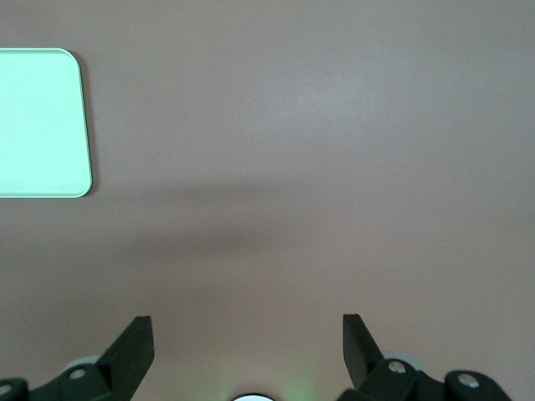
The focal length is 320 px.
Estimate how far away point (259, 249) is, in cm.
63.0
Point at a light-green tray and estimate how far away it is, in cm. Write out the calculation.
Location: (45, 163)
Edges: (45, 48), (45, 196)
Size in pixels = 196 - 48 = 148 px
Real size ≈ 26.8 cm
Depth = focal length * real size / size in pixels = 320 * 26.8 / 148 = 57.9 cm
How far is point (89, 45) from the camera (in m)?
0.562
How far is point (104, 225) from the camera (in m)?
0.630
